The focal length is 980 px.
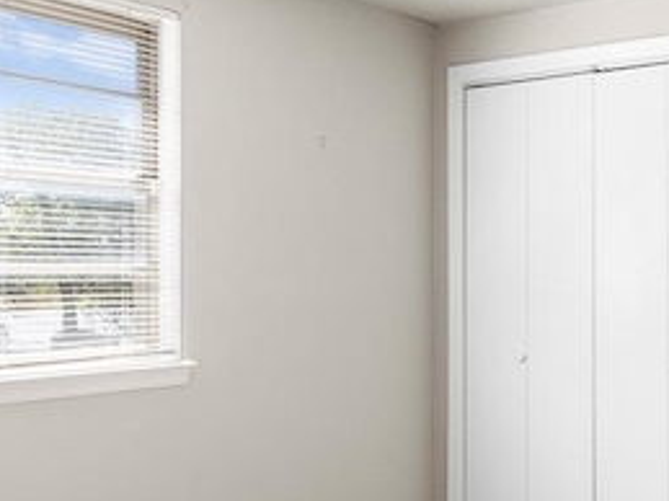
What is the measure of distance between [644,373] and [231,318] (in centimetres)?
154

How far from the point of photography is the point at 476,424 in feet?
13.4

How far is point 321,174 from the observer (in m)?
3.72

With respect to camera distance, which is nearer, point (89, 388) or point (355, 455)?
point (89, 388)

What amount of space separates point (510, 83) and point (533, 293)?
874mm

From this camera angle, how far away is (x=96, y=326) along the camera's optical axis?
3134 mm

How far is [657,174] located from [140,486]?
2.09m

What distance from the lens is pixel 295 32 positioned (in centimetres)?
364

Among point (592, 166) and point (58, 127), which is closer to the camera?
point (58, 127)

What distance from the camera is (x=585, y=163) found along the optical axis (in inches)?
147

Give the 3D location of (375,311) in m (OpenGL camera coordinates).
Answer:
(0.17, -0.24, -3.96)

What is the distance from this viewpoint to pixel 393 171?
4.05 meters

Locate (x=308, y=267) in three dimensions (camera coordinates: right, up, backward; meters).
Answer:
(-0.09, -0.06, -3.68)

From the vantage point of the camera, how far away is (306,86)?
3668 millimetres

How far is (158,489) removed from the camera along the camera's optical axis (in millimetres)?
3207

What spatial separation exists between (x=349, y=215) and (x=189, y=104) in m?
0.83

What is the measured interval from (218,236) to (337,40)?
95 cm

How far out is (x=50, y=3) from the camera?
3.02 meters

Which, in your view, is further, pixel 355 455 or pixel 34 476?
pixel 355 455

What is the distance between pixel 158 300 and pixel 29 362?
18.0 inches

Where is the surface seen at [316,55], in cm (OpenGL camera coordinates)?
(-6, 73, -371)
